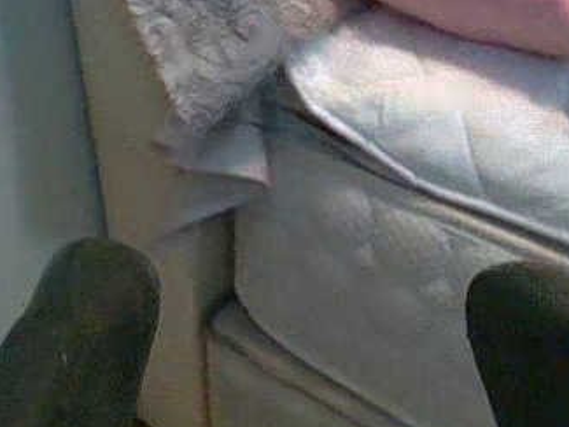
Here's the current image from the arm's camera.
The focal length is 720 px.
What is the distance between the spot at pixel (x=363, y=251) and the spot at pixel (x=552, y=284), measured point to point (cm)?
Measured in 3D, the distance from the spot at pixel (x=363, y=251) to the spot at pixel (x=552, y=284) is 54.8cm.
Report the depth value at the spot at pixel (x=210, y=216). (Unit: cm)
The z-distance from the camera to the spot at pixel (x=210, y=216) is 69.2cm.
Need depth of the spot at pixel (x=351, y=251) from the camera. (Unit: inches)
The camera is separated from the spot at pixel (x=351, y=251) by 25.4in.
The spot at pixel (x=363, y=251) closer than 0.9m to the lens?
Yes.
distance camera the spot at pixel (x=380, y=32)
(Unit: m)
The depth of the spot at pixel (x=380, y=32) is 0.644m.
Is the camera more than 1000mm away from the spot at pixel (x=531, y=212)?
No.
